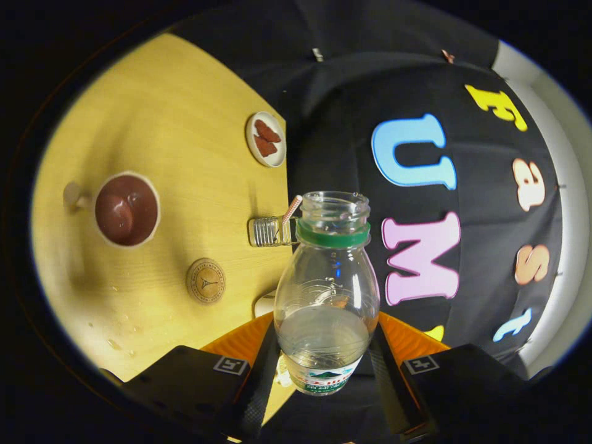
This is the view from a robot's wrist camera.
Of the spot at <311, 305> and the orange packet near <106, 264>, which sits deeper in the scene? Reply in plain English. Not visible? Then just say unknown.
unknown
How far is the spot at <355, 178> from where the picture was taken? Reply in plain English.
Maybe 667 millimetres.
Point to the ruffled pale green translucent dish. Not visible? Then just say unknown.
unknown
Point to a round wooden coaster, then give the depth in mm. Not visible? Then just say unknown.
<205, 281>, 345 millimetres
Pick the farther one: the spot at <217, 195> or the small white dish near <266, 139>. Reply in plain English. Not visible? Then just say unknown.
That's the small white dish near <266, 139>.
